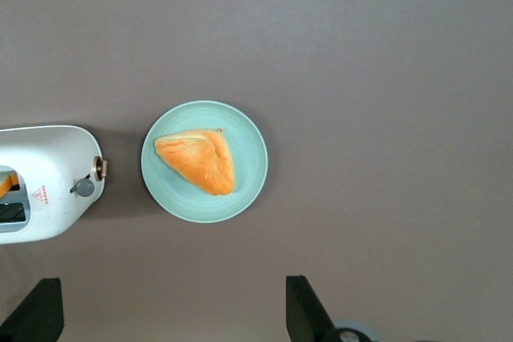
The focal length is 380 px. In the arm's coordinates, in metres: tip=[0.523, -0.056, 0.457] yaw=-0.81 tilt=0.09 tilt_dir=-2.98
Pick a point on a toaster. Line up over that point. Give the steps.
Toaster: pixel (57, 163)
Spot straight below the gripper: (211, 118)
Gap right in the picture ~ -0.190 m
Gap up in the picture ~ -0.034 m
Picture right, in the arm's axes = (cos(yaw), sin(yaw)) = (cos(-0.81), sin(-0.81)) = (0.689, -0.724)
Picture up, in the arm's axes = (-sin(yaw), cos(yaw)) = (0.724, 0.689)
Move = gap right * picture right + gap up * picture up = -0.190 * (0.689, -0.724) + (-0.034) * (0.724, 0.689) = (-0.156, 0.114) m
Target = tip + move = (0.523, -0.056) + (-0.156, 0.114) = (0.367, 0.058) m
Length of the move = sqrt((-0.156)**2 + 0.114**2) = 0.193 m
Lined up before the move (within 0.02 m)? 0.193 >= 0.02, so no
